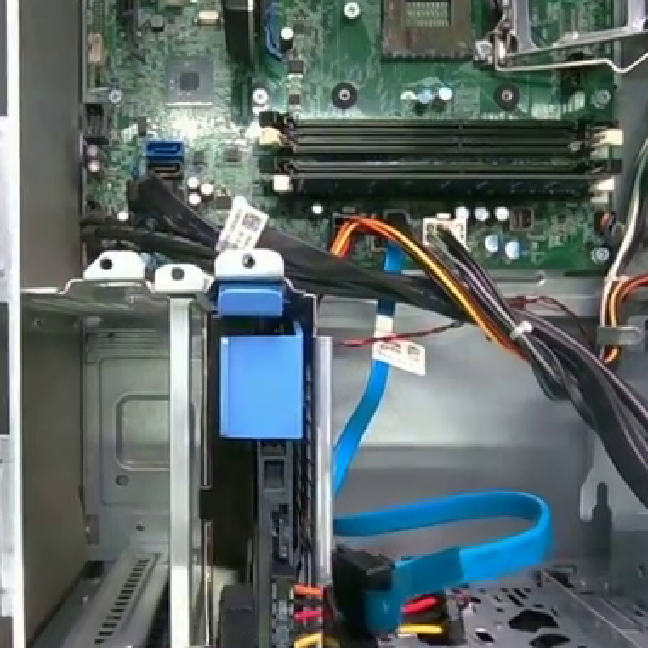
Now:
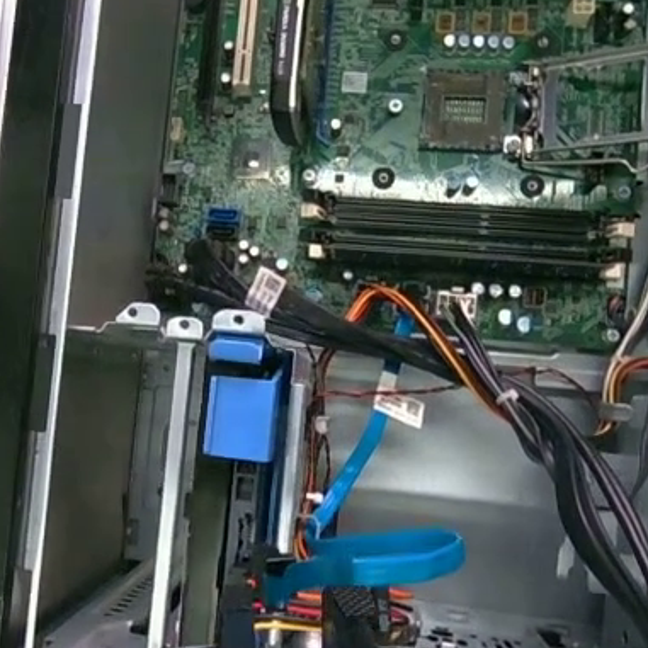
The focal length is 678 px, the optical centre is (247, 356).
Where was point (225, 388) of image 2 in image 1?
[239, 350]
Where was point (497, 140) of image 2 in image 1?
[466, 46]
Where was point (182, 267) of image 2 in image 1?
[122, 215]
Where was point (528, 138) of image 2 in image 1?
[499, 42]
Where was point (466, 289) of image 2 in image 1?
[452, 215]
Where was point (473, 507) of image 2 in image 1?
[467, 453]
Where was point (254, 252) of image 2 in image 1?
[206, 191]
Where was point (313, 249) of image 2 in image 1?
[279, 181]
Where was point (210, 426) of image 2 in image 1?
[225, 399]
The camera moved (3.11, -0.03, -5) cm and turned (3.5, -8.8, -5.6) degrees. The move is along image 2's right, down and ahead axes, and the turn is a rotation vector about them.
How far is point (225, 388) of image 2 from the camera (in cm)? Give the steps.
Same point in image 1: (239, 350)
Lens distortion: small
Without the rotation = (239, 350) rotated by (-3.5, 8.8, 5.6) degrees = (342, 396)
Parallax in x = 342 - 225 = 117 px
Pixels from centre = 342 - 247 = 95 px
Depth = (focal length × move right - pixels from centre × move ahead) / parallax = (678 × 3.11 - 95 × (-5)) / 117 = (2108.58 - (-475)) / 117 = 2583.58 / 117 = 22.1 cm
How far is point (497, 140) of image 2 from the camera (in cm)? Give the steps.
Same point in image 1: (466, 46)
Lens distortion: small
Without the rotation = (466, 46) rotated by (-3.5, 8.8, 5.6) degrees = (610, 105)
Parallax in x = 610 - 497 = 113 px
Pixels from centre = 610 - 247 = 363 px
Depth = (focal length × move right - pixels from centre × move ahead) / parallax = (678 × 3.11 - 363 × (-5)) / 113 = (2108.58 - (-1815)) / 113 = 3923.58 / 113 = 34.7 cm
